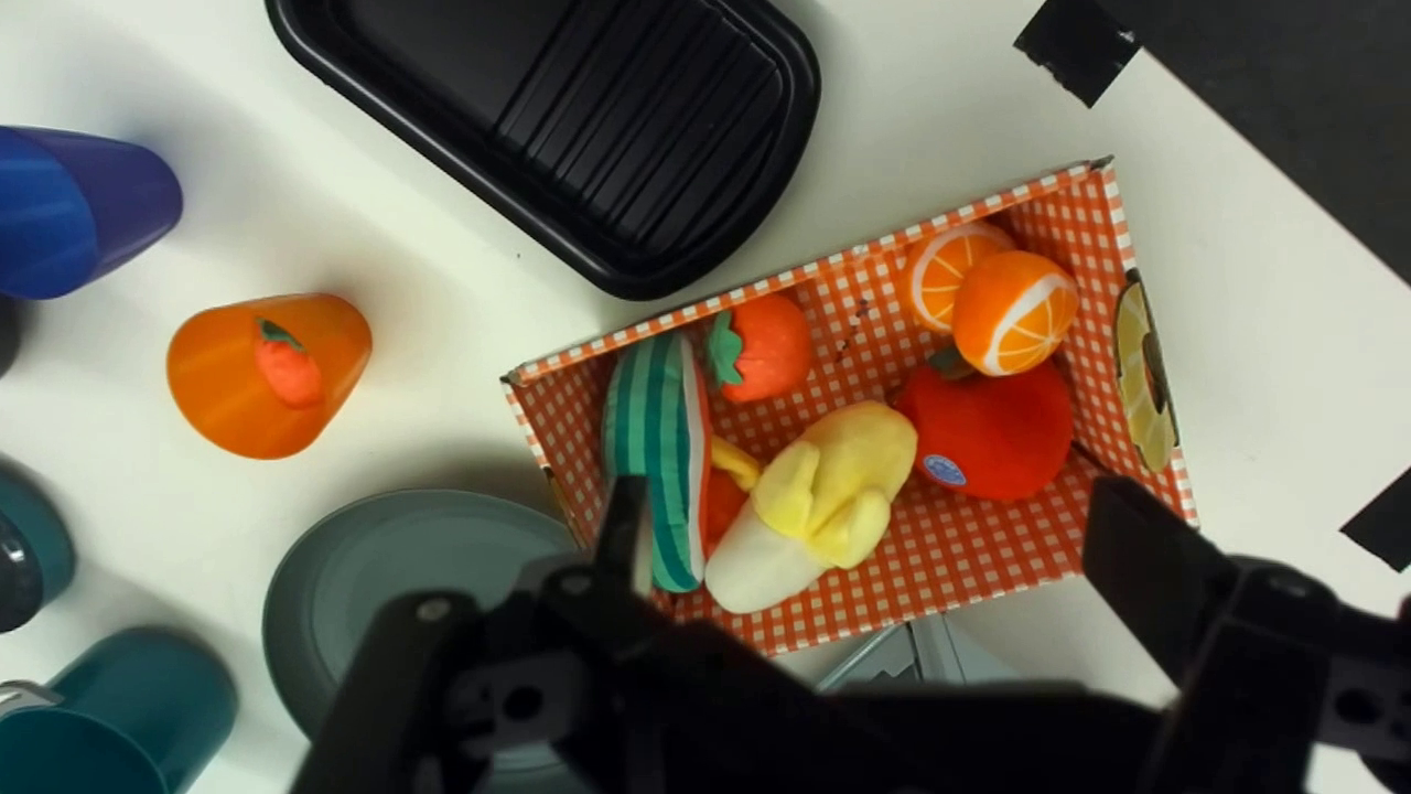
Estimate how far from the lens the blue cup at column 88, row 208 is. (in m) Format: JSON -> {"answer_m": 0.364}
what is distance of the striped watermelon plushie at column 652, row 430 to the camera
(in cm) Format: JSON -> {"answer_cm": 37.9}
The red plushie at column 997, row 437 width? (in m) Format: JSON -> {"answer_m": 0.070}
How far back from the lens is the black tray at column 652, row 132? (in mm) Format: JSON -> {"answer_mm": 406}
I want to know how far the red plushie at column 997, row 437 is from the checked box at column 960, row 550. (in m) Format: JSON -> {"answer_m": 0.068}
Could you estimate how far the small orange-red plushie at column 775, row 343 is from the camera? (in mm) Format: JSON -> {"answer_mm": 390}
